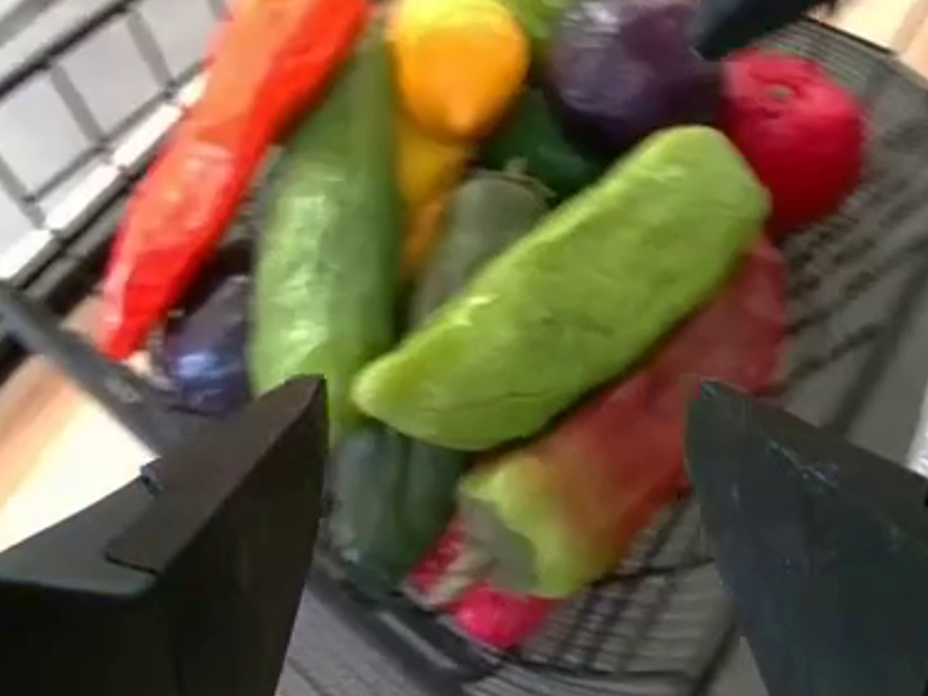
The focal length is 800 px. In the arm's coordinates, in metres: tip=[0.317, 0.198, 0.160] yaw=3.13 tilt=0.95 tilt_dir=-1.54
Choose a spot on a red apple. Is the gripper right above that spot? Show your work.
Red apple: pixel (795, 127)
Spot straight below the gripper: (514, 572)
Gap right in the image ≈ 0.105 m
Gap up in the image ≈ 0.154 m
Image right, in the arm's axes = (cos(yaw), sin(yaw)) = (cos(3.13), sin(3.13)) = (-1.000, 0.012)
Image up, in the arm's axes = (-sin(yaw), cos(yaw)) = (-0.012, -1.000)
Move = gap right × image right + gap up × image up = 0.105 × (-1.000, 0.012) + 0.154 × (-0.012, -1.000) = (-0.107, -0.153) m
New position = tip + move = (0.317, 0.198) + (-0.107, -0.153) = (0.210, 0.045) m
Length of the move = √((-0.107)² + (-0.153)²) = 0.187 m
Lined up (within 0.02 m)? 0.187 ≥ 0.02, so no
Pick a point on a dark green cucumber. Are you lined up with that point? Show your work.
Dark green cucumber: pixel (325, 231)
Spot straight below the gripper: (514, 572)
Gap right in the image ≈ -0.050 m
Gap up in the image ≈ 0.091 m
Image right, in the arm's axes = (cos(yaw), sin(yaw)) = (cos(3.13), sin(3.13)) = (-1.000, 0.012)
Image up, in the arm's axes = (-sin(yaw), cos(yaw)) = (-0.012, -1.000)
Move = gap right × image right + gap up × image up = -0.050 × (-1.000, 0.012) + 0.091 × (-0.012, -1.000) = (0.049, -0.092) m
New position = tip + move = (0.317, 0.198) + (0.049, -0.092) = (0.366, 0.106) m
Length of the move = √(0.049² + (-0.092)²) = 0.104 m
Lined up (within 0.02 m)? 0.104 ≥ 0.02, so no
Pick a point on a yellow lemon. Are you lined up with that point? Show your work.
Yellow lemon: pixel (449, 53)
Spot straight below the gripper: (514, 572)
Gap right in the image ≈ -0.015 m
Gap up in the image ≈ 0.173 m
Image right, in the arm's axes = (cos(yaw), sin(yaw)) = (cos(3.13), sin(3.13)) = (-1.000, 0.012)
Image up, in the arm's axes = (-sin(yaw), cos(yaw)) = (-0.012, -1.000)
Move = gap right × image right + gap up × image up = -0.015 × (-1.000, 0.012) + 0.173 × (-0.012, -1.000) = (0.013, -0.173) m
New position = tip + move = (0.317, 0.198) + (0.013, -0.173) = (0.330, 0.025) m
Length of the move = √(0.013² + (-0.173)²) = 0.173 m
Lined up (within 0.02 m)? 0.173 ≥ 0.02, so no
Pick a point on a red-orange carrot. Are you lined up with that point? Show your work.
Red-orange carrot: pixel (233, 97)
Spot straight below the gripper: (514, 572)
Gap right in the image ≈ -0.078 m
Gap up in the image ≈ 0.131 m
Image right, in the arm's axes = (cos(yaw), sin(yaw)) = (cos(3.13), sin(3.13)) = (-1.000, 0.012)
Image up, in the arm's axes = (-sin(yaw), cos(yaw)) = (-0.012, -1.000)
Move = gap right × image right + gap up × image up = -0.078 × (-1.000, 0.012) + 0.131 × (-0.012, -1.000) = (0.076, -0.132) m
New position = tip + move = (0.317, 0.198) + (0.076, -0.132) = (0.393, 0.066) m
Length of the move = √(0.076² + (-0.132)²) = 0.152 m
Lined up (within 0.02 m)? 0.152 ≥ 0.02, so no
